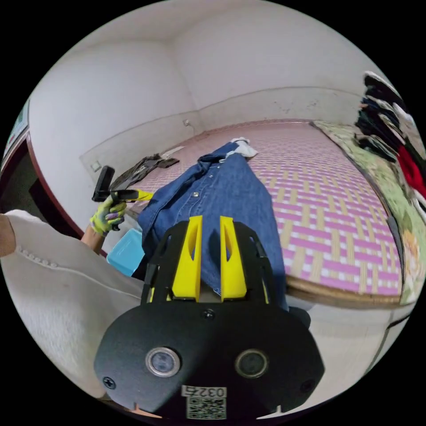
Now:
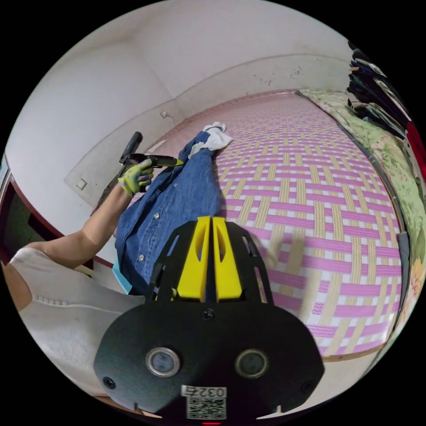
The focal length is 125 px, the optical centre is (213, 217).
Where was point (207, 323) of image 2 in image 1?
on the gripper
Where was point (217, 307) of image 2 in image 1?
on the gripper
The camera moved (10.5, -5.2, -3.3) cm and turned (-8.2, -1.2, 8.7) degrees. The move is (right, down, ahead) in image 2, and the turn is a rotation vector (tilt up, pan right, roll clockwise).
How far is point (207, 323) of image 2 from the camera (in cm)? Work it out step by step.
Match in image 1: it moves with the camera, so can't triangulate
Estimated depth ≈ 4.0 cm
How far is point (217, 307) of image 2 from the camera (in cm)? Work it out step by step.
Match in image 1: it moves with the camera, so can't triangulate
Estimated depth ≈ 4.7 cm
